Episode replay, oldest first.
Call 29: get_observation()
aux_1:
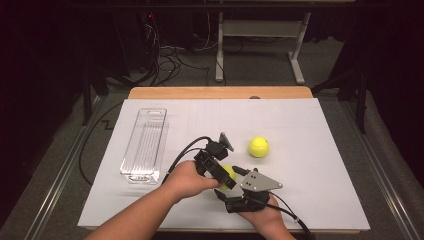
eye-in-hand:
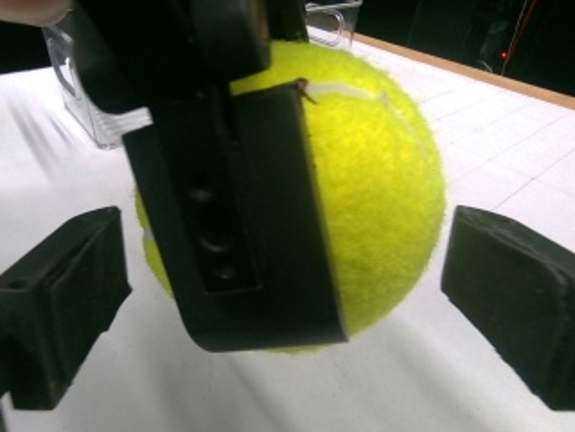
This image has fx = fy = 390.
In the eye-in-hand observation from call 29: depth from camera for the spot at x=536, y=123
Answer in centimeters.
34.6
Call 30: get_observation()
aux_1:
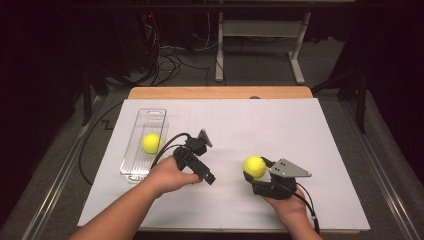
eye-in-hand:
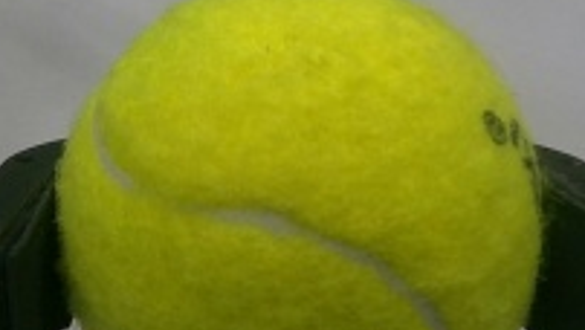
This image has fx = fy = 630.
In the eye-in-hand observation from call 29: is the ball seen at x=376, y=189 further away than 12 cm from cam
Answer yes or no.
No
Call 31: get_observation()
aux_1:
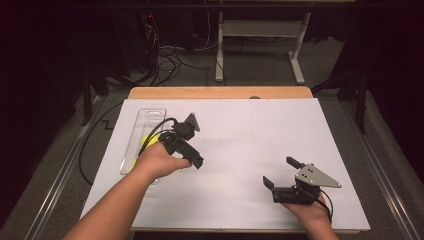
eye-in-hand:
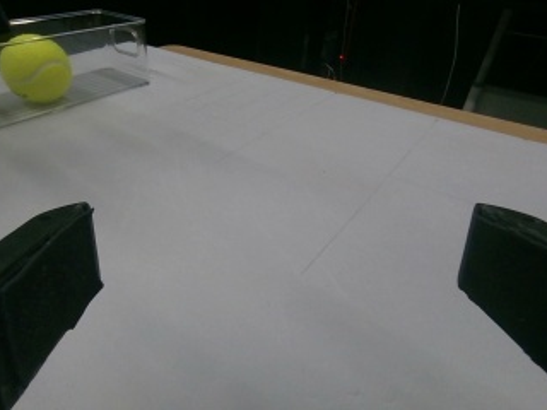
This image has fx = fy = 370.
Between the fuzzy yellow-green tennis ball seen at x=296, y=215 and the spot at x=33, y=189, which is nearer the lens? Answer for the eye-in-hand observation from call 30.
fuzzy yellow-green tennis ball seen at x=296, y=215
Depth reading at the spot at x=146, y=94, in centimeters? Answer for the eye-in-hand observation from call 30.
5.6
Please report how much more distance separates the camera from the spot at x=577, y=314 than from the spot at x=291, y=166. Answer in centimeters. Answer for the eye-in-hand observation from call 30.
2.8
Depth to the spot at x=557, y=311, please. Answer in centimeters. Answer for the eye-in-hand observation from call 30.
8.3
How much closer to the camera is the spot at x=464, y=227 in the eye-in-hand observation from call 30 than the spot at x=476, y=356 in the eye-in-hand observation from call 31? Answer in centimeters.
12.1
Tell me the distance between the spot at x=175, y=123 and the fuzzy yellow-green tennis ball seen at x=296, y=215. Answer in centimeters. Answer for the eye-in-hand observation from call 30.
1.3
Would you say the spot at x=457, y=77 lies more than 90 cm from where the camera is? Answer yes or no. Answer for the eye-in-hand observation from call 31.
Yes
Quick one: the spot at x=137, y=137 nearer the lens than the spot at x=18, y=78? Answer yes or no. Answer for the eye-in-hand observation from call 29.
Yes
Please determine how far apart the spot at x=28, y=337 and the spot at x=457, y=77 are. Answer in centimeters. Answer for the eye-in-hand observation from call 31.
166.2
